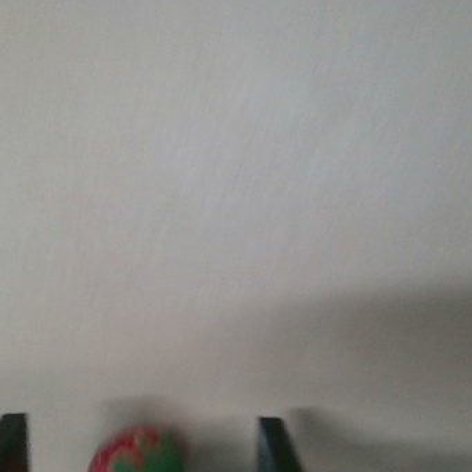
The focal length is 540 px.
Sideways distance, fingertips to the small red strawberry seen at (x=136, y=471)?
left 0.003 m
